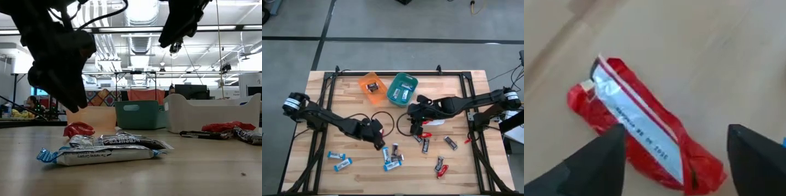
[INFO] measured depth of the glossy red candy bar near column 644, row 127: 14 centimeters
[INFO] the point at column 632, row 130 vs the point at column 735, row 119 nearer: the point at column 632, row 130
[INFO] true distance the point at column 539, row 22 to the point at column 632, row 130: 8 centimeters
[INFO] depth of the point at column 779, row 168: 7 centimeters
[INFO] viewer distance to the point at column 539, row 22: 15 centimeters
[INFO] the point at column 779, row 168 / the point at column 740, row 56 distance: 10 centimeters
[INFO] camera-to-point at column 740, row 56 distance: 17 centimeters
[INFO] the point at column 575, row 69 range from camera: 15 centimeters
